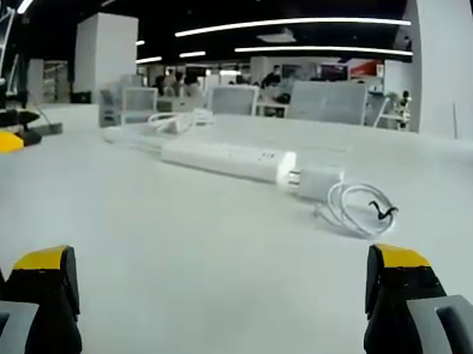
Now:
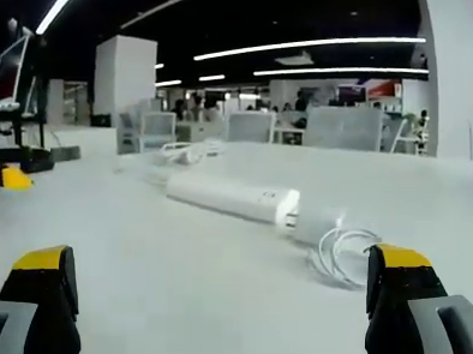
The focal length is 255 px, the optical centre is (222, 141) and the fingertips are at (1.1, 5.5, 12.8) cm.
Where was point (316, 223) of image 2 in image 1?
[318, 180]
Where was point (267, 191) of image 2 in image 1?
[265, 152]
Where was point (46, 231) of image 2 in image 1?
[37, 207]
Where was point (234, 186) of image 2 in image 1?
[231, 149]
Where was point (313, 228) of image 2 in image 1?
[316, 185]
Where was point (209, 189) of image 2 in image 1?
[205, 152]
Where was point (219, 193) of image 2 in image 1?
[215, 156]
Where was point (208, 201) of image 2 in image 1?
[205, 163]
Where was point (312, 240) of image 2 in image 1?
[317, 196]
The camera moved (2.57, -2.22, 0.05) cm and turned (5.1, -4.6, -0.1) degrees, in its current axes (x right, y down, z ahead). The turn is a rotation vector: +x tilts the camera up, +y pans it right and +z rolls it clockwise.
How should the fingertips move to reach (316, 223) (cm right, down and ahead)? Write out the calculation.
Match in image 1: (318, 180)
Lens distortion: noticeable, but triangulation still works here
Corrected for the turn = (318, 180) rotated by (-5.1, 4.6, 0.1) degrees = (344, 206)
Disparity in x = 344 - 316 = 28 px
Pixels from centre = 344 - 222 = 122 px
Depth = (focal length · move right - pixels from centre · move ahead) / disparity = (255 · 2.57 - 122 · 0.05) / 28 = (655.35 - 6.1) / 28 = 649.25 / 28 = 23.2 cm
Right of the camera ≈ 9.4 cm
Down from the camera ≈ 8.1 cm
From the fingertips = (right, down, depth) - fingertips = (9.4, 8.1, 23.2) - (1.1, 5.5, 12.8) = (8.3, 2.6, 10.4) cm
Between the fingers? no
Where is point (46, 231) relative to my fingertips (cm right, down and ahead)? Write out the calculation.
Match in image 1: (37, 207)
Lens distortion: too large to triangulate
Depth ≈ 24.4 cm
Right of the camera ≈ -21.6 cm
Down from the camera ≈ 11.0 cm
From the fingertips = (right, down, depth) - fingertips = (-21.6, 11.0, 24.4) - (1.1, 5.5, 12.8) = (-22.7, 5.5, 11.6) cm
Between the fingers? no
